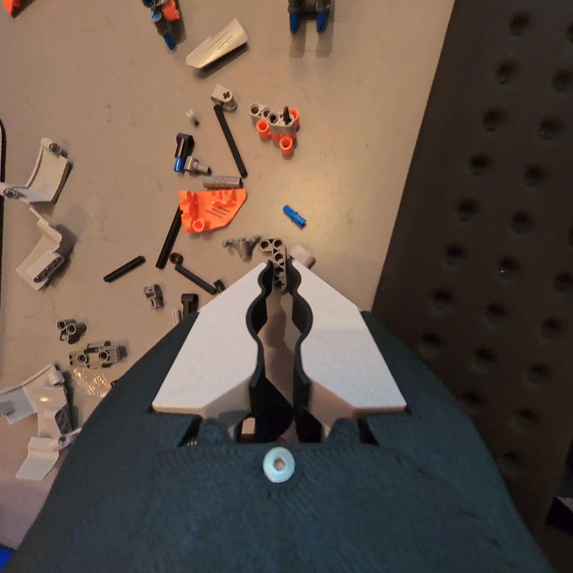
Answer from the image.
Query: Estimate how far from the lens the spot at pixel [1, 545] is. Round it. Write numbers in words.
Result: seven inches
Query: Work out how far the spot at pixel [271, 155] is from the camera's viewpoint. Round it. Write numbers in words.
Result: six inches
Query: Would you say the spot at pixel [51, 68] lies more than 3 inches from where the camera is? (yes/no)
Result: yes
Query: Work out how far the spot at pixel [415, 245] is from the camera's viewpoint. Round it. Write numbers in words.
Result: five inches
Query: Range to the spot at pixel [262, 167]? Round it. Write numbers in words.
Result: six inches
